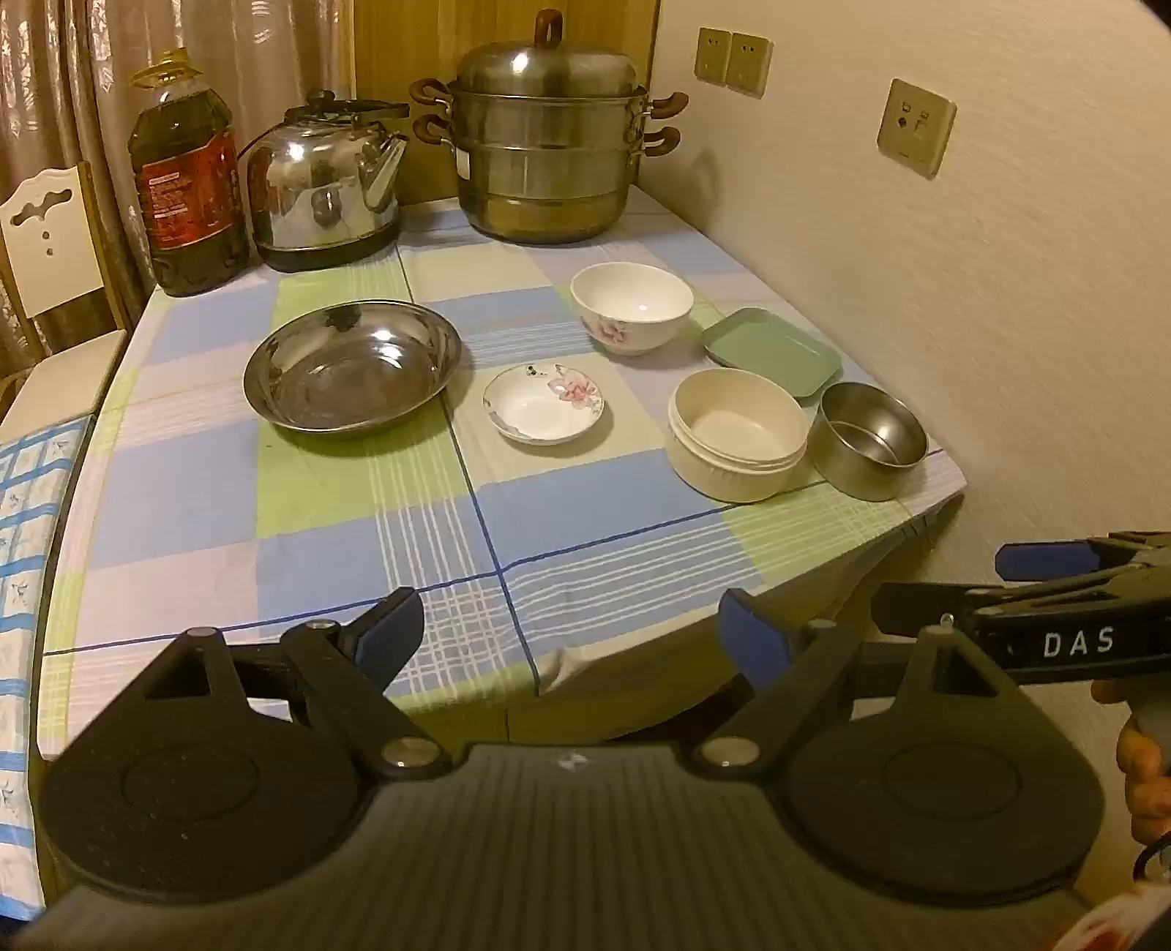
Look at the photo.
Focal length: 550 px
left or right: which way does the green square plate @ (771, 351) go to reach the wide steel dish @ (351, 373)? Left.
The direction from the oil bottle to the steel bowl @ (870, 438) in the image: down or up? Down.
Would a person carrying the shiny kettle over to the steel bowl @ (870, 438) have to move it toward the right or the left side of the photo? Right.
